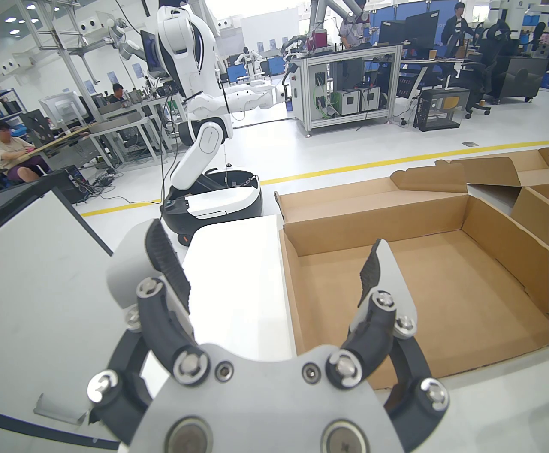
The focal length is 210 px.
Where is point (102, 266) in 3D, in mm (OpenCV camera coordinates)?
(-402, 90, 485)

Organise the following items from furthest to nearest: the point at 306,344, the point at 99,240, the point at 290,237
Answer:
the point at 99,240, the point at 290,237, the point at 306,344

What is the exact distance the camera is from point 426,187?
418 millimetres

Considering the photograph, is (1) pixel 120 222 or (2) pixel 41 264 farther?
(1) pixel 120 222

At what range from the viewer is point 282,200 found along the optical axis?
0.572 meters

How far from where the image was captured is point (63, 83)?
3.685 m

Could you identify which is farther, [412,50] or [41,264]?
[412,50]

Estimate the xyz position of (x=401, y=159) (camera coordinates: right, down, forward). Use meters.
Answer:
(1.335, -0.690, 1.998)

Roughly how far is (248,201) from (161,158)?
2296 millimetres

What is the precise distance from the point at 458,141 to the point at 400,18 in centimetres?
195.0

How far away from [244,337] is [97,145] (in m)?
4.046

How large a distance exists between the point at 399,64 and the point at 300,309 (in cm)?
348.8

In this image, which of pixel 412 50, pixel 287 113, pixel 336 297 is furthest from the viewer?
pixel 287 113

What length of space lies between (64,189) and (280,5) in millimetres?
5143

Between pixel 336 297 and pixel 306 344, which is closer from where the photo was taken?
pixel 306 344

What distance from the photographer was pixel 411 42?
7.477 ft

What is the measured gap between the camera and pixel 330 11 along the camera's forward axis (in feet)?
9.523

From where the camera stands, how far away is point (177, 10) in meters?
0.854

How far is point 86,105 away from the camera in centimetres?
318.1

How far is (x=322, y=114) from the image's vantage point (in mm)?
2802

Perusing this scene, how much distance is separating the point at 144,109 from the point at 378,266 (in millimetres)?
4123

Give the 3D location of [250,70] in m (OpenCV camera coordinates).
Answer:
(-0.359, -3.436, 4.328)

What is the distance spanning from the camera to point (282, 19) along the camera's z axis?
3.936 meters
